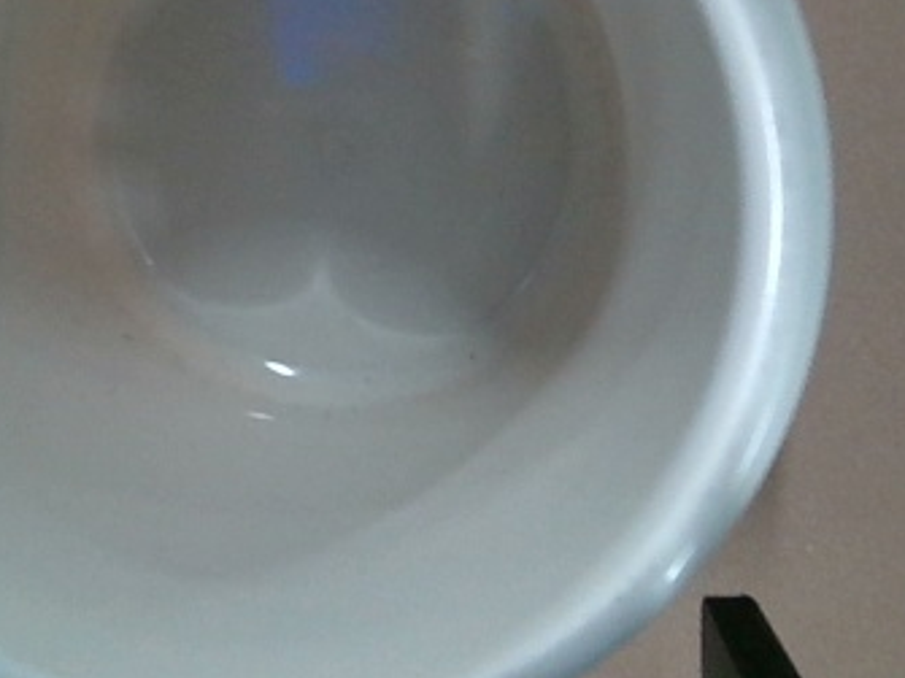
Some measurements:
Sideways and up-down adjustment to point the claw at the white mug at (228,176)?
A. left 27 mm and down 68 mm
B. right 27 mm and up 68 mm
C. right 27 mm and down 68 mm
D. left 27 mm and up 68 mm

D

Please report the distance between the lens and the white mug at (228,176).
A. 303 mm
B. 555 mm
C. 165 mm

C

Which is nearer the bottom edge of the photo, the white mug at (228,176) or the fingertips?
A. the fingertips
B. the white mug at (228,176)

A

